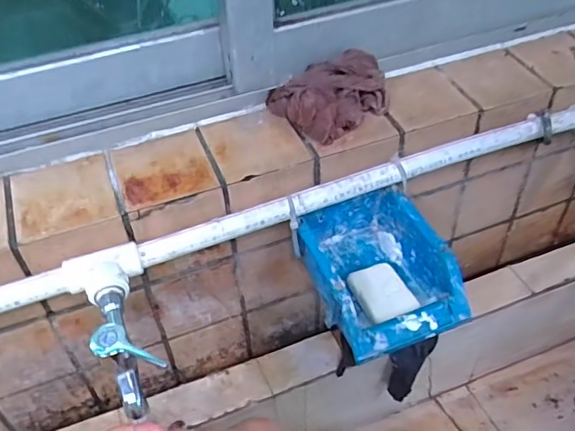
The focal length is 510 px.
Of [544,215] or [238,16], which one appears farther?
[544,215]

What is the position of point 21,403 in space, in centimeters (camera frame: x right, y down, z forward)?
(-31.9, 22.5, 59.3)

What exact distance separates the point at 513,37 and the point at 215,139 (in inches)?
16.69

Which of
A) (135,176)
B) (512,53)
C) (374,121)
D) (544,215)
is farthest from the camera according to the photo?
(544,215)

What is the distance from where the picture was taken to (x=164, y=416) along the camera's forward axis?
2.056ft

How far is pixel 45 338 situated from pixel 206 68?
35.6 centimetres

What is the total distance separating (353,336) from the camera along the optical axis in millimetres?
500

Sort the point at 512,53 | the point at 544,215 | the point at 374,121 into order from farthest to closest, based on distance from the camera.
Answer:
1. the point at 544,215
2. the point at 512,53
3. the point at 374,121

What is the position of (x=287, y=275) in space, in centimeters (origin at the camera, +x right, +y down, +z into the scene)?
(-0.1, 7.6, 65.0)

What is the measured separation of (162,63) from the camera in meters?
0.573

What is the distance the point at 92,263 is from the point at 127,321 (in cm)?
12.4

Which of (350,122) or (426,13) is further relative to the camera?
(426,13)

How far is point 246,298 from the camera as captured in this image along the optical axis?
0.644 metres

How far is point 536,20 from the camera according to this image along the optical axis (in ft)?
2.259

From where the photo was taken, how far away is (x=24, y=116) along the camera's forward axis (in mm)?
544

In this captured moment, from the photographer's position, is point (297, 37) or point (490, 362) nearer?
point (297, 37)

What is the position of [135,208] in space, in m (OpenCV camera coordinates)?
(-0.151, -0.007, 0.498)

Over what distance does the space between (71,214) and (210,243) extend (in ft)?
0.460

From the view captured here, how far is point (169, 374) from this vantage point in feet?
2.215

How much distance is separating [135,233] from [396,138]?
0.302 m

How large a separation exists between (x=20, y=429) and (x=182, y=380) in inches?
8.17

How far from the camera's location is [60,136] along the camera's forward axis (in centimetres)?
54.4

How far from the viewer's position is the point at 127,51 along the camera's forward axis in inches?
21.72
